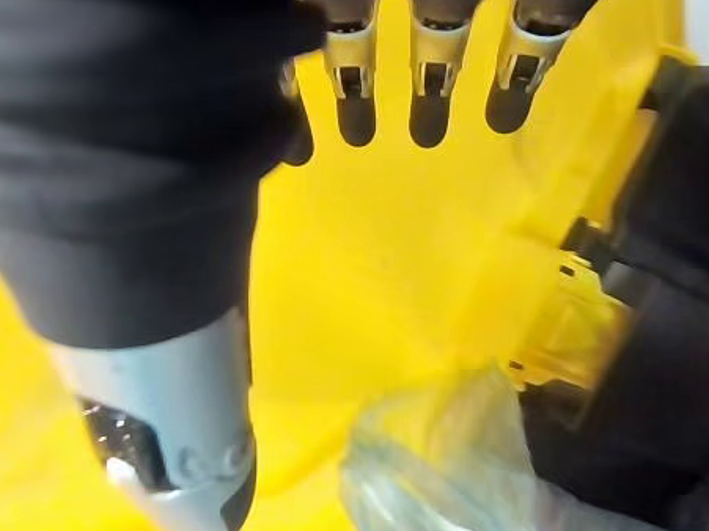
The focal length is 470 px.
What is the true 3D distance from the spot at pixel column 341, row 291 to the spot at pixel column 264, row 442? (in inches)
3 inches.

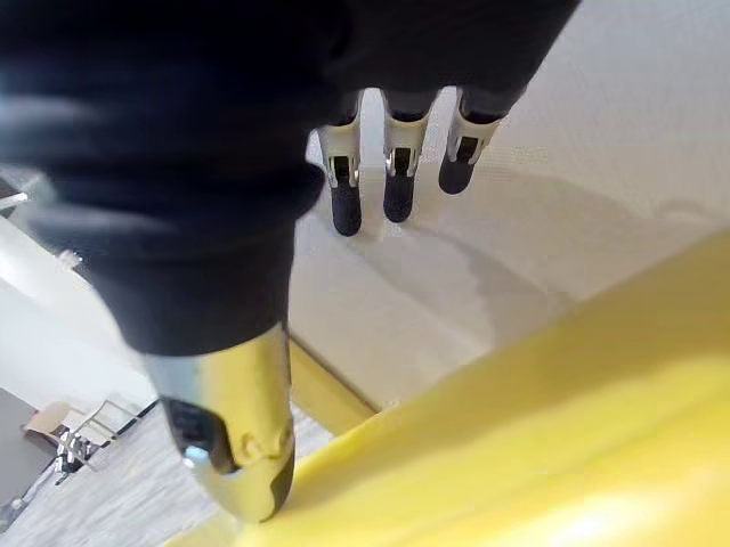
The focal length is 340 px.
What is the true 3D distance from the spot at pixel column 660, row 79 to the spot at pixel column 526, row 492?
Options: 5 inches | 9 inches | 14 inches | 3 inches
5 inches

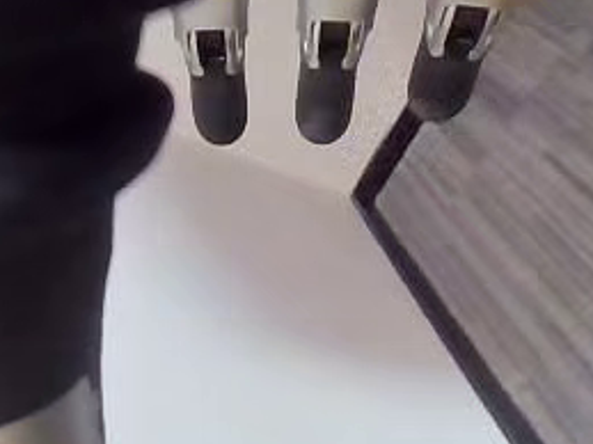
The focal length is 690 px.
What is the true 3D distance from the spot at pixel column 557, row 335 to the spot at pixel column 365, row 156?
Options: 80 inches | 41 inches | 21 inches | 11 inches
21 inches

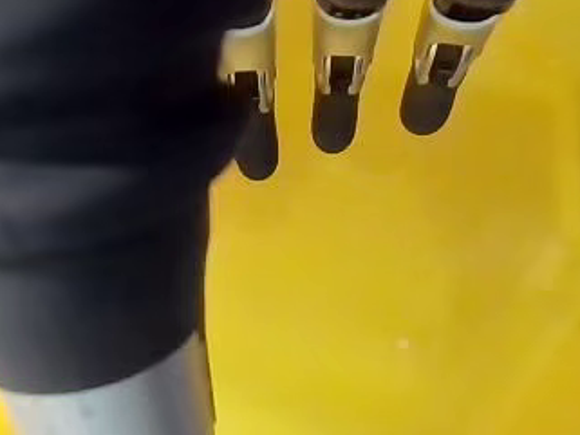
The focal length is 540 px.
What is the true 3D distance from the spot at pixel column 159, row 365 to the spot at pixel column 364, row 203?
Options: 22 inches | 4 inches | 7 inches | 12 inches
7 inches

